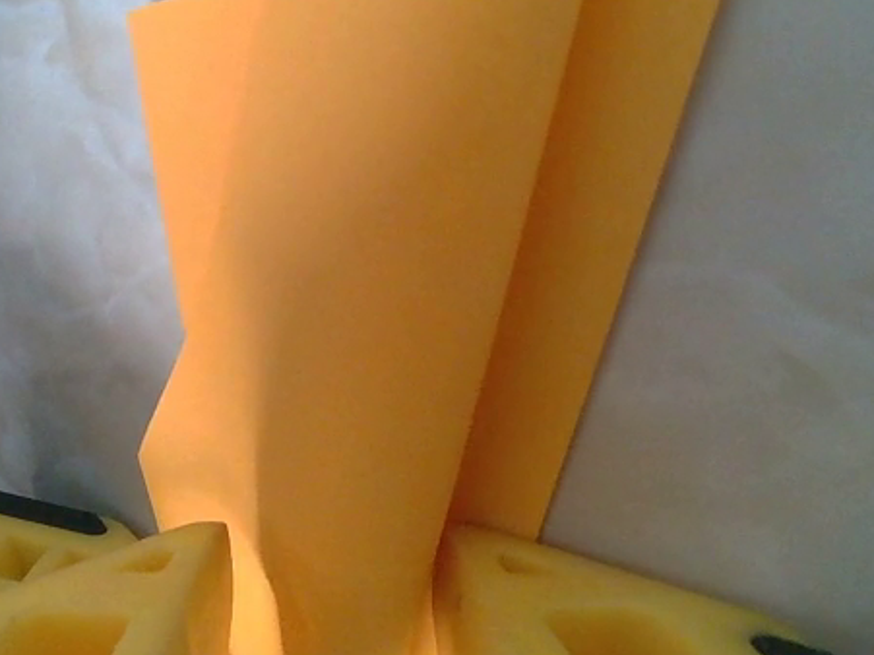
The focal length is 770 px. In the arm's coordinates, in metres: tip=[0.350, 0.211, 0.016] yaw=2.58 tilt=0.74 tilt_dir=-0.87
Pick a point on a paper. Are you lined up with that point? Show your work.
Paper: pixel (404, 287)
Where the gripper would land if lowered straight down: (348, 561)
Gap right in the image ≈ 0.012 m
Gap up in the image ≈ 0.038 m
Image right, in the arm's axes = (cos(yaw), sin(yaw)) = (cos(2.58), sin(2.58)) = (-0.846, 0.533)
Image up, in the arm's axes = (-sin(yaw), cos(yaw)) = (-0.533, -0.846)
Move = gap right × image right + gap up × image up = 0.012 × (-0.846, 0.533) + 0.038 × (-0.533, -0.846) = (-0.030, -0.026) m
Target = tip + move = (0.350, 0.211) + (-0.030, -0.026) = (0.320, 0.185) m
Distance to move = √((-0.030)² + (-0.026)²) = 0.040 m
Lined up (within 0.02 m)? 0.040 ≥ 0.02, so no
